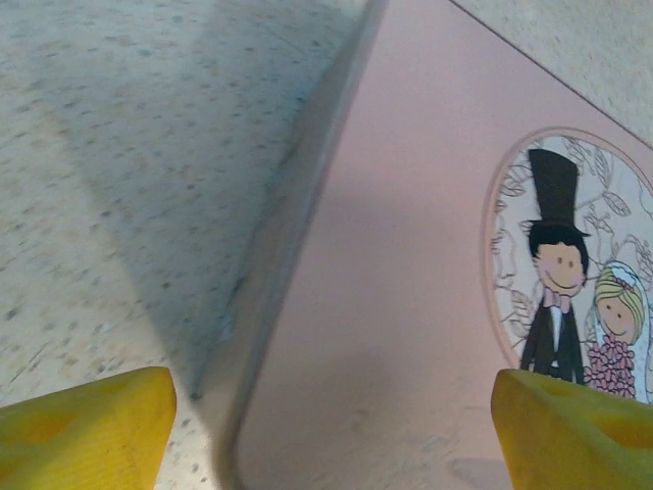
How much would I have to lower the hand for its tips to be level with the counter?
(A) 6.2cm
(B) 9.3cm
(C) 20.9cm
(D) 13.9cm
(B)

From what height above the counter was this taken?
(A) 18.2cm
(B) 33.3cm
(A)

